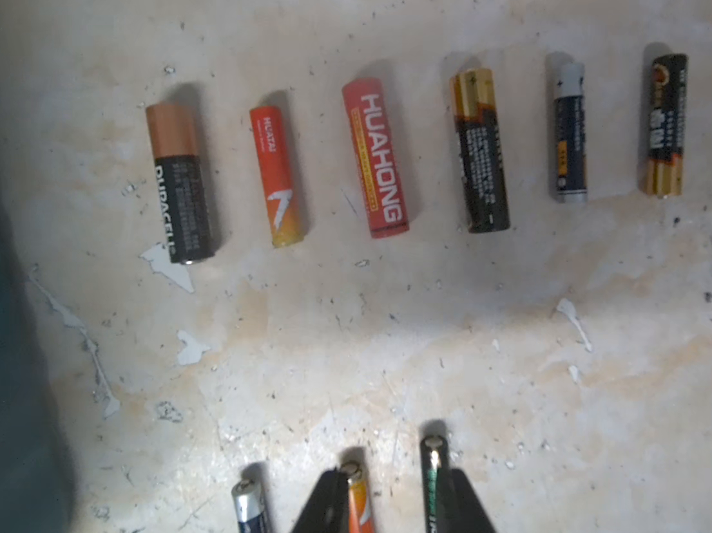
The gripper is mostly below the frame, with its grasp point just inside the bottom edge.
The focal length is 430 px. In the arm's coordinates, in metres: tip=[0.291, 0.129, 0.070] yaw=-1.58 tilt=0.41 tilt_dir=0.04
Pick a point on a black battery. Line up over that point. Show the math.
Black battery: pixel (470, 84)
Spot straight below the gripper: (390, 392)
Offset right in the picture ≈ 0.024 m
Offset up in the picture ≈ 0.098 m
Picture right, in the arm's axes = (cos(yaw), sin(yaw)) = (cos(-1.58), sin(-1.58)) = (-0.009, -1.000)
Picture up, in the arm's axes = (-sin(yaw), cos(yaw)) = (1.000, -0.009)
Move = offset right × picture right + offset up × picture up = 0.024 × (-0.009, -1.000) + 0.098 × (1.000, -0.009) = (0.098, -0.025) m
New position = tip + move = (0.291, 0.129) + (0.098, -0.025) = (0.389, 0.104) m
Length of the move = √(0.098² + (-0.025)²) = 0.101 m
Lined up to begin with (within 0.02 m)? 0.101 ≥ 0.02, so no
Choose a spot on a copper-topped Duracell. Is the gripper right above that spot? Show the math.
Copper-topped Duracell: pixel (169, 118)
Spot straight below the gripper: (390, 392)
Offset right in the picture ≈ -0.071 m
Offset up in the picture ≈ 0.087 m
Picture right, in the arm's axes = (cos(yaw), sin(yaw)) = (cos(-1.58), sin(-1.58)) = (-0.009, -1.000)
Picture up, in the arm's axes = (-sin(yaw), cos(yaw)) = (1.000, -0.009)
Move = offset right × picture right + offset up × picture up = -0.071 × (-0.009, -1.000) + 0.087 × (1.000, -0.009) = (0.088, 0.070) m
New position = tip + move = (0.291, 0.129) + (0.088, 0.070) = (0.379, 0.199) m
Length of the move = √(0.088² + 0.070²) = 0.112 m
Lined up (within 0.02 m)? 0.112 ≥ 0.02, so no
